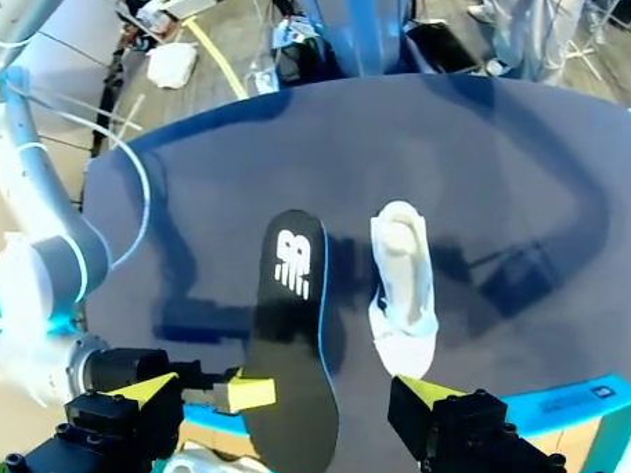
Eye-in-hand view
How do the white shoe at column 404, row 289 and the black insole at column 294, row 346 compare, which is closer to the camera? Format: JSON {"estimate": "black insole"}
Under 100 cm from the camera, point column 439, row 198? Format: JSON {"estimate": true}
distance camera point column 525, row 147
(in cm) No need to be exact. Format: JSON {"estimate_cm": 45}
Depth reading at point column 415, row 410? (in cm) No need to be exact. Format: JSON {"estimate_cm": 8}
What's the depth of point column 516, row 275 in this frame? (in cm) No need to be exact. Format: JSON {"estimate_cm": 44}
Identify the one closer to the camera: point column 292, row 455 or point column 145, row 62. Format: JSON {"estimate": "point column 292, row 455"}
Please estimate how far the black insole at column 294, row 346 lies from point column 292, row 455. (in cm) No need to be exact. Format: JSON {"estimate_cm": 11}
